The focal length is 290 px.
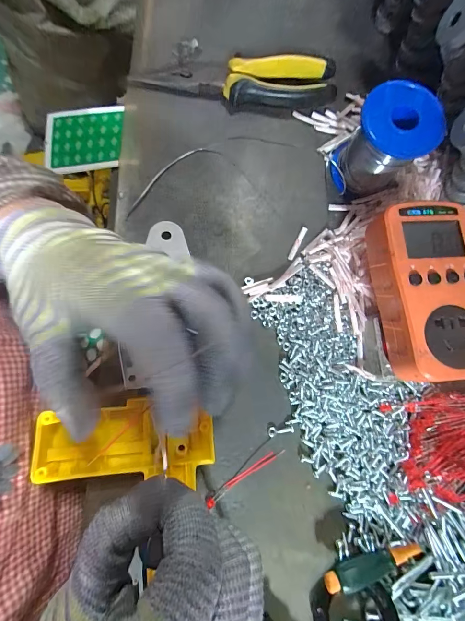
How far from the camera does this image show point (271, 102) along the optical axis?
10.58 inches

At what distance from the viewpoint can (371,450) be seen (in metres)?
0.230

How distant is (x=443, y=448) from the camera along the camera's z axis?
8.64 inches

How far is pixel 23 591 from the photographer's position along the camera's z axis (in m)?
0.174

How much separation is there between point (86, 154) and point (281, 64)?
19.7cm

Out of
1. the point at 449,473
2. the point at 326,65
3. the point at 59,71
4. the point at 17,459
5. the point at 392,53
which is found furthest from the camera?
the point at 59,71

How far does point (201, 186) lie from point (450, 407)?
272 millimetres

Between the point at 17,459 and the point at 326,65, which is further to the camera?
the point at 326,65

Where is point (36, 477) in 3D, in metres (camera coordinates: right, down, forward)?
(-0.121, 0.103, 0.180)

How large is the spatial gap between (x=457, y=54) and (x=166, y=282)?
0.277m

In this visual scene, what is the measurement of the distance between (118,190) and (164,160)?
0.159 feet

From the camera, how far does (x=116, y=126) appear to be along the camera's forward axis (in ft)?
0.867

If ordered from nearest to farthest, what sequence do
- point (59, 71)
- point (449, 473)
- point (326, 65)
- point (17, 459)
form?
1. point (17, 459)
2. point (449, 473)
3. point (326, 65)
4. point (59, 71)

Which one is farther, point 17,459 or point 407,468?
point 407,468

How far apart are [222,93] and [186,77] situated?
34 millimetres

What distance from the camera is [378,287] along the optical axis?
8.47 inches

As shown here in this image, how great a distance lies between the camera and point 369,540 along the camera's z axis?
0.728 ft

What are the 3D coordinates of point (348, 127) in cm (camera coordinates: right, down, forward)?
(11.1, -17.5, 27.8)

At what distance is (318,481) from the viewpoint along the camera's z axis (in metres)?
0.230

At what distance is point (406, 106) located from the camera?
0.212 meters

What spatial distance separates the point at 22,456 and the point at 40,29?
40.96 inches

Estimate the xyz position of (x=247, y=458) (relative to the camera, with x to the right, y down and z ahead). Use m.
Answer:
(0.012, 0.115, 0.226)

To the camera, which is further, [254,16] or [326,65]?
[254,16]
